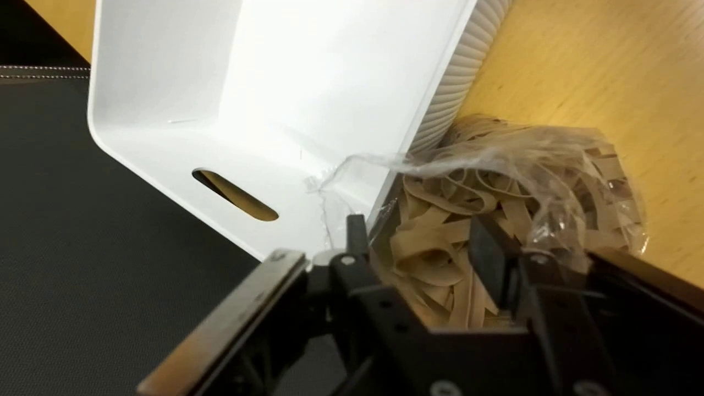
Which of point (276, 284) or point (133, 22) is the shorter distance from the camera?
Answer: point (276, 284)
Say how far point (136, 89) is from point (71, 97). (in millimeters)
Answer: 300
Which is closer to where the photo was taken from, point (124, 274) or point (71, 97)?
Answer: point (124, 274)
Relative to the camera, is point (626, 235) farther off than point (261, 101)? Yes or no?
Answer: no
